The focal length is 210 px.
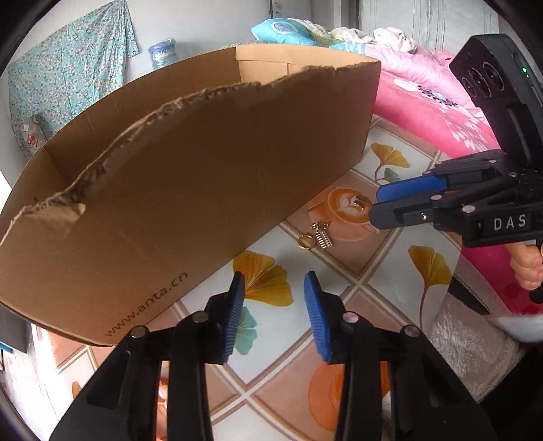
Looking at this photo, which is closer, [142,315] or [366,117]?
[142,315]

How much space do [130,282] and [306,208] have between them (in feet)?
0.456

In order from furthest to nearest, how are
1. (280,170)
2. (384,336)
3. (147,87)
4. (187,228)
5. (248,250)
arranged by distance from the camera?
(147,87)
(248,250)
(280,170)
(187,228)
(384,336)

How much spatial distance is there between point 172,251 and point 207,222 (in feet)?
0.079

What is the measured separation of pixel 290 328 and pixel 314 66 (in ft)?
0.485

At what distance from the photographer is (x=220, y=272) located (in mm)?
141

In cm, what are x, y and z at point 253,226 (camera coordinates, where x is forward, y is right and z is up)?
(13.9, -1.2, 0.1)

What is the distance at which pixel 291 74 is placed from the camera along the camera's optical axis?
77 millimetres

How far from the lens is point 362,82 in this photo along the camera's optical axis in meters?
0.115

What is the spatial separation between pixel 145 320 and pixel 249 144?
129 mm

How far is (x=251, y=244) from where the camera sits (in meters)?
0.152

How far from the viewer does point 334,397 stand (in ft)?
0.285

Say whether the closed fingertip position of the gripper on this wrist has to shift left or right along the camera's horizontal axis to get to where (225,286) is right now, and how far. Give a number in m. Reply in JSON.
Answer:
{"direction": "left", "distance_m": 0.031}

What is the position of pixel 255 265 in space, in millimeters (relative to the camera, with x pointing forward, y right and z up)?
(143, -11, -26)

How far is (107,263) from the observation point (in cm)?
7.0

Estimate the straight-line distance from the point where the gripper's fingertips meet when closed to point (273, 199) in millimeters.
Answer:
54

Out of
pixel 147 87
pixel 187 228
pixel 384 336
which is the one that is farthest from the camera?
pixel 147 87

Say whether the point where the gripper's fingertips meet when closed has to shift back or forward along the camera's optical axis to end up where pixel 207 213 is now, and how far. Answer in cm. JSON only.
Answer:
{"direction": "back", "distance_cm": 3.0}

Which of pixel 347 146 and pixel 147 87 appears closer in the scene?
pixel 347 146

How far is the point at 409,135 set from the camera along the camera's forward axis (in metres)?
0.220

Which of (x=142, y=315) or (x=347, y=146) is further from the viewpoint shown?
(x=347, y=146)

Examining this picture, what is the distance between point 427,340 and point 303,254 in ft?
0.332

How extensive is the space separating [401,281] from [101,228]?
0.176 metres

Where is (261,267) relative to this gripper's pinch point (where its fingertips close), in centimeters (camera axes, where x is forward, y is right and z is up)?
(1.1, -0.7, 0.8)

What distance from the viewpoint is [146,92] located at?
0.605 ft

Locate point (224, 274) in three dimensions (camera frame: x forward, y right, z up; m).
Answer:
(0.140, -0.033, -0.032)

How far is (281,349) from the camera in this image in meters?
0.108
